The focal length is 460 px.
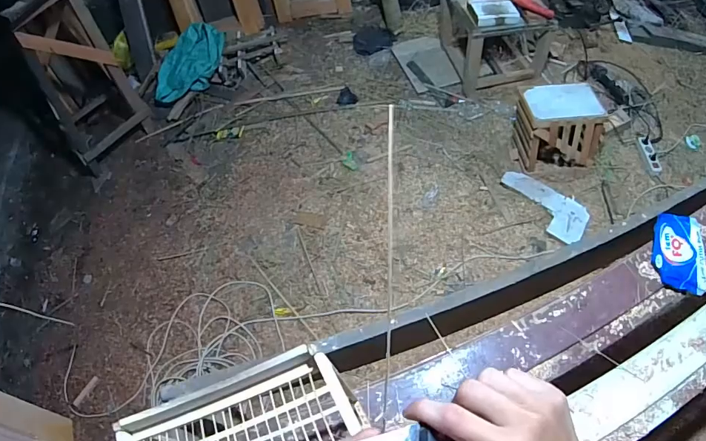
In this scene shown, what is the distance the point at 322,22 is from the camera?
88.50 inches

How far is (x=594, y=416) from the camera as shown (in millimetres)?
619

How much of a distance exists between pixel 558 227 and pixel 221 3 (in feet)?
6.454

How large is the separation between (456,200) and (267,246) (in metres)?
0.669

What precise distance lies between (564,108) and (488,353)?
3.278 ft

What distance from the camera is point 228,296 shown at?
143.8cm

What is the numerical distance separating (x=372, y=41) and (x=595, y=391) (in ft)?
6.162

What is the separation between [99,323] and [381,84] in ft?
4.989

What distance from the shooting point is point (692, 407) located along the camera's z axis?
0.867 meters

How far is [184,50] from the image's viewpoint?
195.0cm

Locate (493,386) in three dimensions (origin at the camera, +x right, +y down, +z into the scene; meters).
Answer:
(0.090, 0.105, 0.266)

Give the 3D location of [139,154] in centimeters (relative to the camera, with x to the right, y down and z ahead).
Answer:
(-96.7, -30.4, 189.2)

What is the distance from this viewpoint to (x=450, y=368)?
699 mm

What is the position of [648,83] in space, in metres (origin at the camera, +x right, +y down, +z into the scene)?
(1.424, -0.652, 1.776)

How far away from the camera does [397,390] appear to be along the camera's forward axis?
67.9 centimetres

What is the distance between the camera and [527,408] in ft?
0.821

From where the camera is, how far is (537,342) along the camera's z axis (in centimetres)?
69.7

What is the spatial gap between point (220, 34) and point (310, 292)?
1.343 meters
